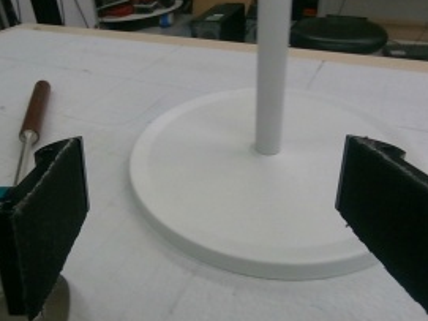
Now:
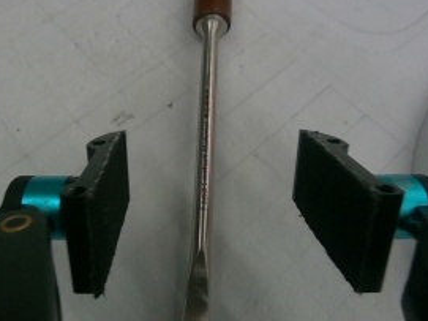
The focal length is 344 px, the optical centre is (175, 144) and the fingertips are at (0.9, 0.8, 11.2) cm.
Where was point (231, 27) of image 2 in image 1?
[41, 137]
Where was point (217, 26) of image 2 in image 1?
[30, 135]
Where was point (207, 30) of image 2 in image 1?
[25, 137]
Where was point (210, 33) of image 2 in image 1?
[28, 141]
